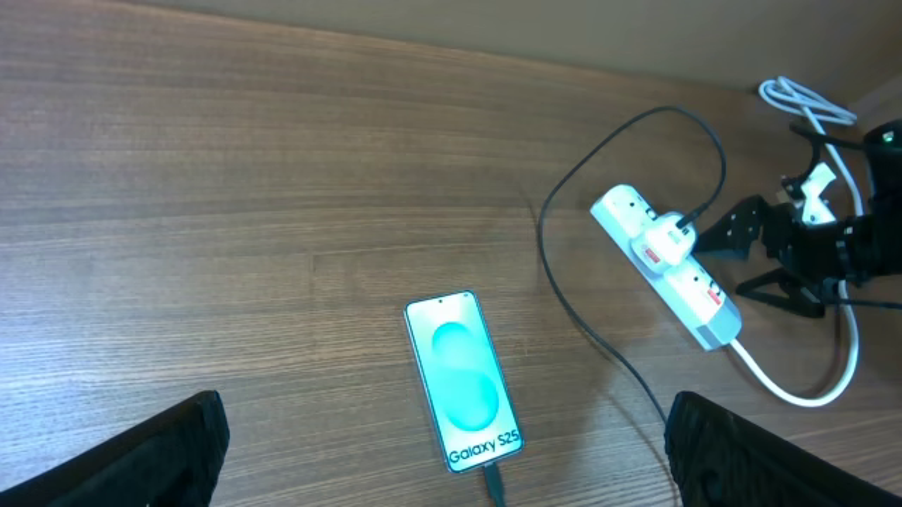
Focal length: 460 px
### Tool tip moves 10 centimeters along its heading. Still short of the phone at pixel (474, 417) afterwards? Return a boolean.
True

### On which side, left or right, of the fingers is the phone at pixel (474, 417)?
Right.

